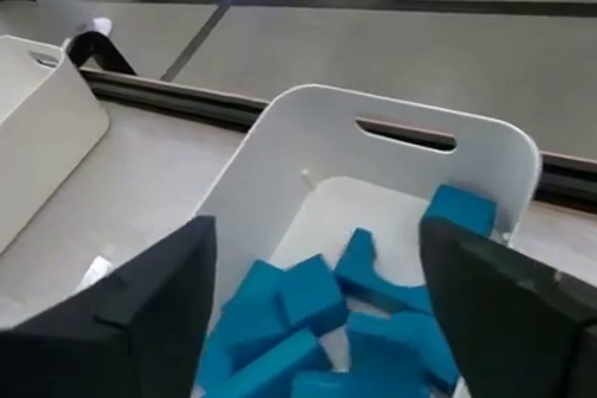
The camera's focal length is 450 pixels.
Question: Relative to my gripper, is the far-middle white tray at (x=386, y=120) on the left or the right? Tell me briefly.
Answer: Right, judging by the image.

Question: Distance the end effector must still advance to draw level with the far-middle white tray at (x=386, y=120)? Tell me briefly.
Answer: It's 150 millimetres.

